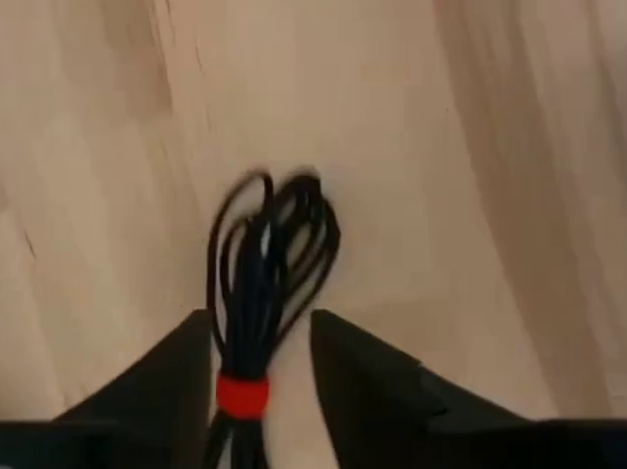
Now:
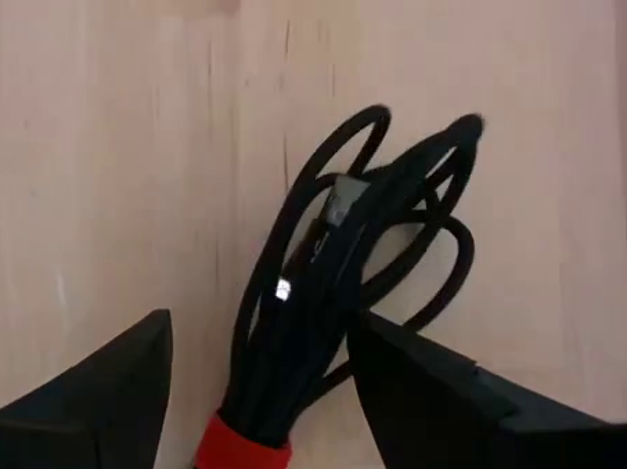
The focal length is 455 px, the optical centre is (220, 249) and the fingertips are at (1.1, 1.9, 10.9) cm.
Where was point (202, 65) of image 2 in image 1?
[160, 152]
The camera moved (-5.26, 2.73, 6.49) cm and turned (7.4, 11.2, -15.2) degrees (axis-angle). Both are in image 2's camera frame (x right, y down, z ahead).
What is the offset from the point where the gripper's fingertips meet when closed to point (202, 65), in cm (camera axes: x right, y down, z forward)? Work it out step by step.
In image 1: (160, 152)
Lens distortion: small
With the camera's turn undone = (160, 152) rotated by (-7.4, -11.2, 15.2) degrees = (90, 185)
Parallax in y = 185 − 65 = 120 px
Pixels from centre = 185 − 249 = -64 px
Depth = (focal length × move down − pixels from centre × move ahead) ÷ parallax = (455 × 2.73 − (-64) × 6.49) ÷ 120 = (1242.15 − (-415.36)) ÷ 120 = 1657.51 ÷ 120 = 13.8 cm
Right of the camera = (x − centre x) × depth ÷ focal length = (202 − 220) × 13.8 ÷ 455 = -0.5 cm
Down from the camera = (y − centre y) × depth ÷ focal length = (65 − 249) × 13.8 ÷ 455 = -5.6 cm
From the fingertips = (right, down, depth) − fingertips = (-0.5, -5.6, 13.8) − (1.1, 1.9, 10.9) = (-1.6, -7.5, 2.9) cm
Between the fingers? no
